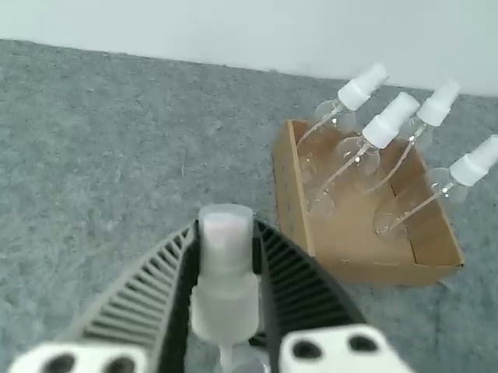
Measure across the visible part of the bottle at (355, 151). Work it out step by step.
Physical size ~ 4.9 cm
Opposite edges: (342, 141), (378, 167)
Size in pixels = sqrt((378 - 342)**2 + (167 - 141)**2) = 44 px
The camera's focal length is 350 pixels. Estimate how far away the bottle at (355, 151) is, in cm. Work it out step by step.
Depth = focal length * physical size / size in pixels = 350 * 4.9 / 44 = 39.0 cm
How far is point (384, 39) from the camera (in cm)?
58.4
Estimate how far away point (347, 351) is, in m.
0.072
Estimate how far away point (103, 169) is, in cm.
40.4
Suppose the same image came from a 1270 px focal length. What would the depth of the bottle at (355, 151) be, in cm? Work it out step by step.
Depth = focal length * physical size / size in pixels = 1270 * 4.9 / 44 = 141.4 cm
